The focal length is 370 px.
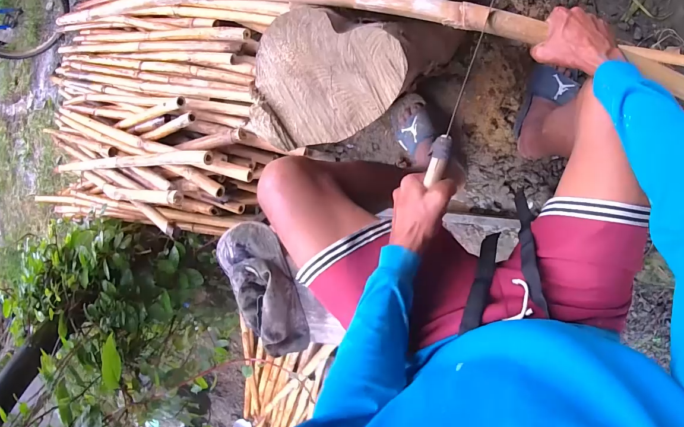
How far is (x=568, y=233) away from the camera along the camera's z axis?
1.263ft

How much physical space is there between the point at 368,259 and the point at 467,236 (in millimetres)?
549

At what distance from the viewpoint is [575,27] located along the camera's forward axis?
0.34 meters

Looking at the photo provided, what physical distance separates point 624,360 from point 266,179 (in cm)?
50.5

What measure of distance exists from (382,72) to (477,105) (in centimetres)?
45.4

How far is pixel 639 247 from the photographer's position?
1.128 ft

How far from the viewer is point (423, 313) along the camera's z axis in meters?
0.47

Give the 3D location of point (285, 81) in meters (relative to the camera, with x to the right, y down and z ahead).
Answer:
(-0.090, -0.189, 0.504)

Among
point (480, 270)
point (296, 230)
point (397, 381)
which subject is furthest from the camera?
point (296, 230)

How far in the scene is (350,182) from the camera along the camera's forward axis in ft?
1.92

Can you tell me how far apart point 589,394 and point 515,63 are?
78.1cm

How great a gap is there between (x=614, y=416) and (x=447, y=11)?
471mm

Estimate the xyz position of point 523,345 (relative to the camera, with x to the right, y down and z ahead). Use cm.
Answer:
(16.4, 12.5, 29.3)

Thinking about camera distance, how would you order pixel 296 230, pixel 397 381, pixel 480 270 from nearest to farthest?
pixel 397 381, pixel 480 270, pixel 296 230

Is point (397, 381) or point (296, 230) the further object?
point (296, 230)

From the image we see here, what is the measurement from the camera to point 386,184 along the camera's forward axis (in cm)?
63.8

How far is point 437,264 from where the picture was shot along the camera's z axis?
50.6 cm

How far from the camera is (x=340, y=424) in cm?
33.7

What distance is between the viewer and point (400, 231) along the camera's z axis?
0.44 meters

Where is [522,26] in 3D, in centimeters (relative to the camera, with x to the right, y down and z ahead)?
(21.5, -24.4, 37.8)

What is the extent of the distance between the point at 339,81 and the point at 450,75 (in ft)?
1.47

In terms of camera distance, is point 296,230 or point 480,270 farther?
point 296,230
